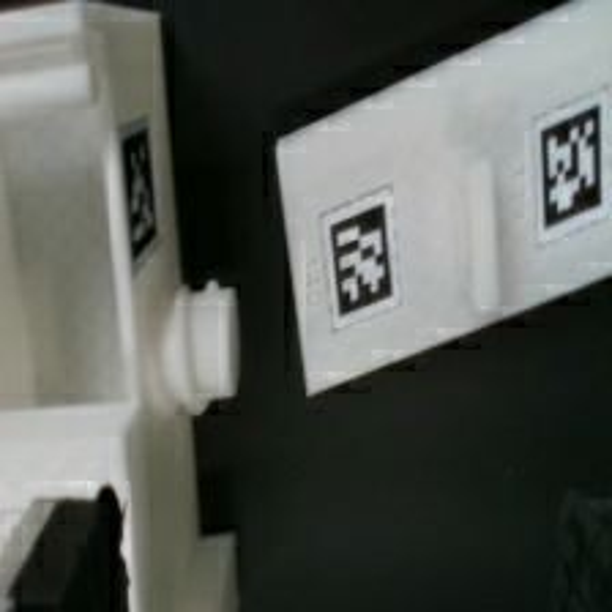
Operator: the round white peg how wide
a) 1.2 cm b) 2.2 cm
Robot: b)
Operator: Give me the depth of the flat marker board.
a) 33.6 cm b) 73.2 cm c) 15.4 cm
Robot: c)
